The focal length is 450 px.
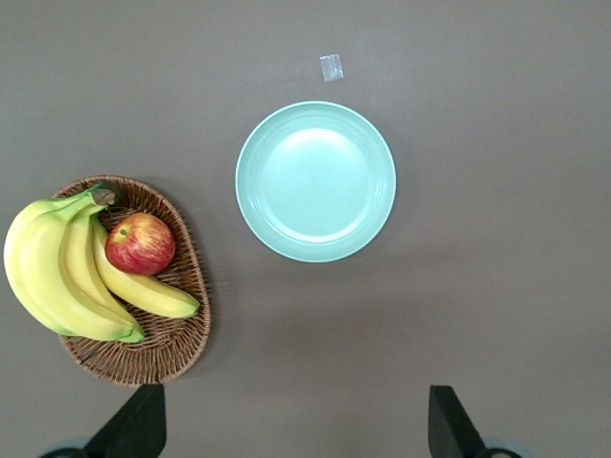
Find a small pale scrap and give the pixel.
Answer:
(331, 68)

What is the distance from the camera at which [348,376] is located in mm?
610

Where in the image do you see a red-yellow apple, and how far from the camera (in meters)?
(140, 244), 0.529 meters

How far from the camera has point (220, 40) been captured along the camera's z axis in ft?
1.82

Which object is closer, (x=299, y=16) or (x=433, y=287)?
(x=299, y=16)

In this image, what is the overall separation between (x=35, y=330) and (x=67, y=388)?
9.3 centimetres

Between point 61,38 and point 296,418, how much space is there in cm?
58.6

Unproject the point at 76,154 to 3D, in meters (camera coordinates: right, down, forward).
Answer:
(-0.297, -0.096, 0.589)

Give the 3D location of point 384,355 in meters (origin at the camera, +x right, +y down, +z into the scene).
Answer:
(0.108, 0.171, 0.601)

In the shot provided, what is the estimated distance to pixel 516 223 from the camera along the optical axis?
0.56 m

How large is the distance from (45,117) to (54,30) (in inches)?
4.30

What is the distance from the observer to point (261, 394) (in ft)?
2.04

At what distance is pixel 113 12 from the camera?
0.56 metres

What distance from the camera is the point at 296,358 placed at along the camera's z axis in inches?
24.05

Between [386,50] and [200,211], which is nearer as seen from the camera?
[386,50]

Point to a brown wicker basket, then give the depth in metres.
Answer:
(175, 348), 0.611 metres

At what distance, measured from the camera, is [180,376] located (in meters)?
0.63

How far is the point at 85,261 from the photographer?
1.753 ft

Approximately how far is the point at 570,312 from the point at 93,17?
0.72 m

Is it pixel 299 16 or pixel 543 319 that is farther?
pixel 543 319

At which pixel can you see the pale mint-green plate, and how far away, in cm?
(317,182), 56.7 cm
